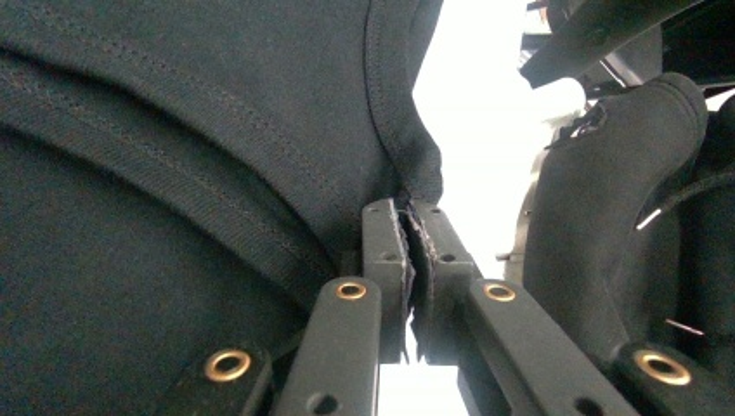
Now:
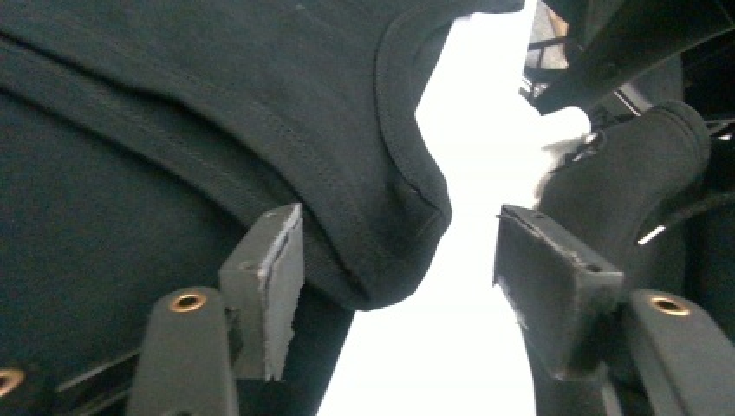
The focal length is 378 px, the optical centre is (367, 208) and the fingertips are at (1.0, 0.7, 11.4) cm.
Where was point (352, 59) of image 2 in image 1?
[341, 21]
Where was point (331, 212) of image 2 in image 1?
[324, 218]
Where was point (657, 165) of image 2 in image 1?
[658, 144]
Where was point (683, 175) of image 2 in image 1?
[682, 156]
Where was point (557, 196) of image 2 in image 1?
[555, 175]
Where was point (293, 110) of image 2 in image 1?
[269, 96]
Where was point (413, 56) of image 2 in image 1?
[411, 16]
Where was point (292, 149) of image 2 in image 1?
[272, 147]
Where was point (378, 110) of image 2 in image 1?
[368, 86]
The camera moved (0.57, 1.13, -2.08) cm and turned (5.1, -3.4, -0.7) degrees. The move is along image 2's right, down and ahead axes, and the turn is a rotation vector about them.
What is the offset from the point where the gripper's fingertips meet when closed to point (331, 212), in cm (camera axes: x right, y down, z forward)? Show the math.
Same point in image 1: (324, 218)
Lens distortion: small
Corrected for the turn = (324, 218) rotated by (-5.1, 3.4, 0.7) degrees = (346, 251)
Parallax in y = 251 - 212 = 39 px
Pixels from centre = 251 - 208 = 43 px
Depth = (focal length * move down - pixels from centre * move ahead) / parallax = (378 * 1.13 - 43 * (-2.08)) / 39 = (427.14 - (-89.44)) / 39 = 516.58 / 39 = 13.2 cm
Right of the camera = (x - centre x) * depth / focal length = (331 - 367) * 13.2 / 378 = -1.3 cm
Down from the camera = (y - centre y) * depth / focal length = (212 - 208) * 13.2 / 378 = 0.1 cm
Offset = (right, down, depth) - fingertips = (-1.3, 0.1, 13.2) - (1.0, 0.7, 11.4) = (-2.3, -0.6, 1.8) cm
Between the fingers? no
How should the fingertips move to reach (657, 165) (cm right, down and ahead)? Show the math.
Same point in image 1: (658, 144)
Lens distortion: small
Corrected for the turn = (658, 144) rotated by (-5.1, 3.4, 0.7) degrees = (693, 180)
Parallax in x = 693 - 657 = 36 px
Pixels from centre = 693 - 367 = 326 px
Depth = (focal length * move right - pixels from centre * move ahead) / parallax = (378 * 0.57 - 326 * (-2.08)) / 36 = (215.46 - (-678.08)) / 36 = 893.54 / 36 = 24.8 cm
Right of the camera ~ 19.3 cm
Down from the camera ~ -2.8 cm
Offset = (right, down, depth) - fingertips = (19.3, -2.8, 24.8) - (1.0, 0.7, 11.4) = (18.3, -3.5, 13.4) cm
Between the fingers? no
